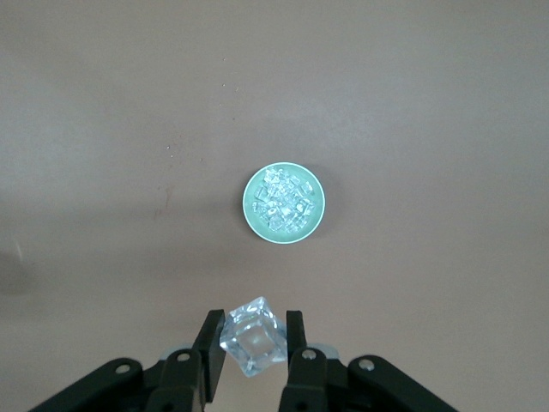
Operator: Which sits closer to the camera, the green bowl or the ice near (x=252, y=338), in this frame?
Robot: The ice.
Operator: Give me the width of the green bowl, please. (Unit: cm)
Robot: 13.7 centimetres.
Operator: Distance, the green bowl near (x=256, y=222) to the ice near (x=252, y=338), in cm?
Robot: 39.4 centimetres.
